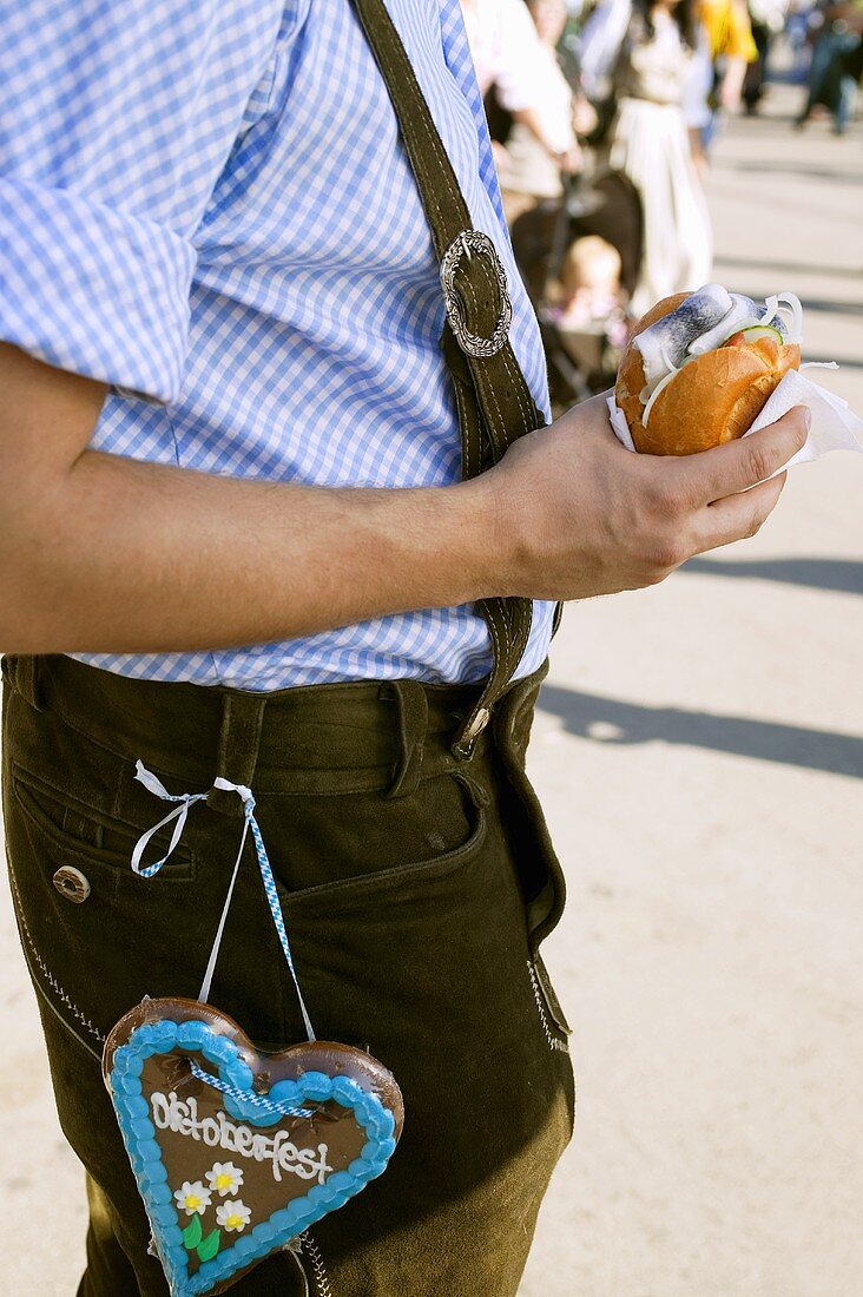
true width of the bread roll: 0.102 m
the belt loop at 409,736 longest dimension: 0.066 m
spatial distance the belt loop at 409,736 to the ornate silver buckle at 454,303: 0.244 m
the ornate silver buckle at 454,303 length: 0.068 m
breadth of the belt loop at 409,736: 0.015 m
